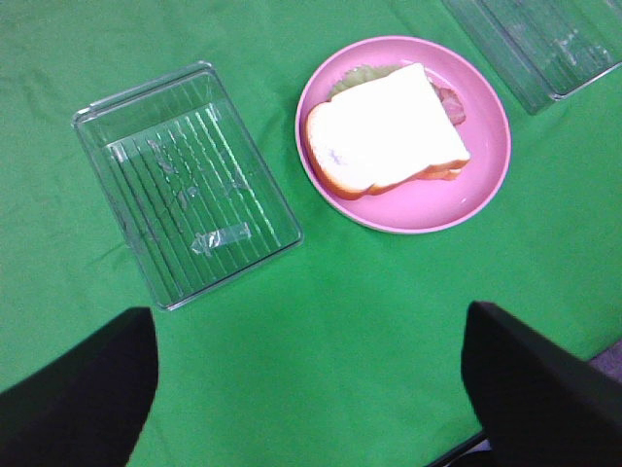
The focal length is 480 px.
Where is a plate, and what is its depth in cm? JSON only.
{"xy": [422, 206], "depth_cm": 47.2}
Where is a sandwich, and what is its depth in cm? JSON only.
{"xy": [383, 133], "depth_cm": 43.4}
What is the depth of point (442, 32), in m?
0.538
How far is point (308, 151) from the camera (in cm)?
44.1
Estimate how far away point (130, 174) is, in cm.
45.8
